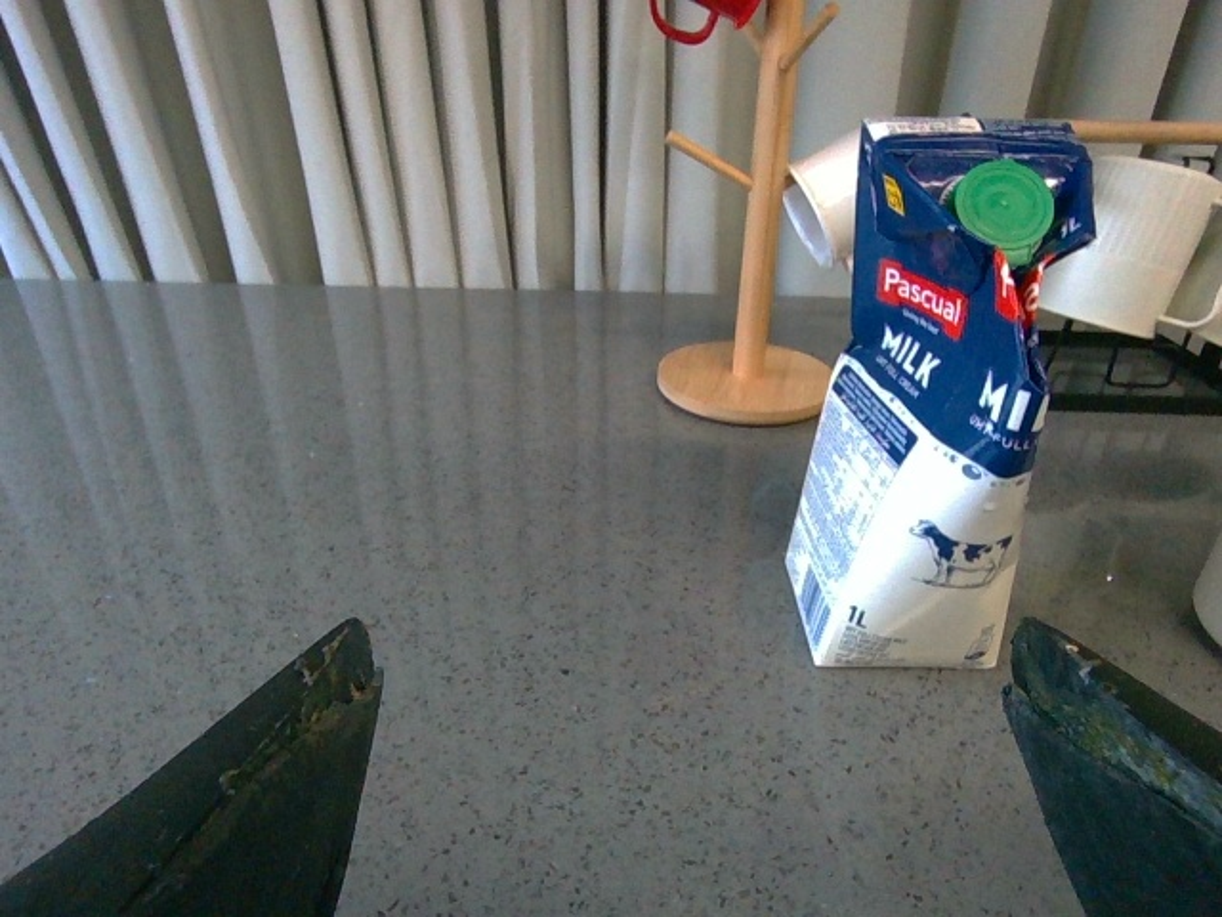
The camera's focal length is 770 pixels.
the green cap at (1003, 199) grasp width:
3.0 cm
